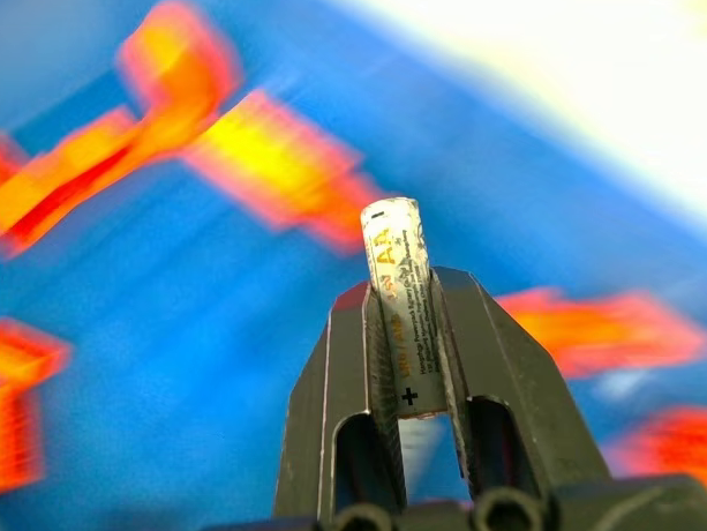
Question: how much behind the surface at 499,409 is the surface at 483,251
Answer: ~11.1 cm.

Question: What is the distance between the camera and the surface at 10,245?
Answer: ~17.0 cm.

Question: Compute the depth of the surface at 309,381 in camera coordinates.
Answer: ~6.9 cm.

